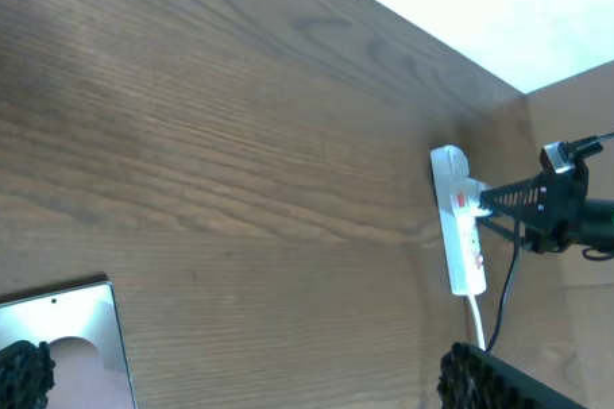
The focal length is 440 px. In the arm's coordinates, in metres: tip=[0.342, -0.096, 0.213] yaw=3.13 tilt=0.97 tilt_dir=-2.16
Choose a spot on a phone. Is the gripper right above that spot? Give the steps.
Phone: pixel (65, 317)
Spot straight below the gripper: (15, 353)
Offset right in the picture ~ 0.024 m
Offset up in the picture ~ 0.021 m
Picture right, in the arm's axes = (cos(yaw), sin(yaw)) = (cos(3.13), sin(3.13)) = (-1.000, 0.012)
Picture up, in the arm's axes = (-sin(yaw), cos(yaw)) = (-0.012, -1.000)
Move = offset right * picture right + offset up * picture up = 0.024 * (-1.000, 0.012) + 0.021 * (-0.012, -1.000) = (-0.024, -0.021) m
Target = tip + move = (0.342, -0.096) + (-0.024, -0.021) = (0.318, -0.117) m
Distance to move = sqrt((-0.024)**2 + (-0.021)**2) = 0.032 m
Lined up (within 0.02 m)? 0.032 >= 0.02, so no
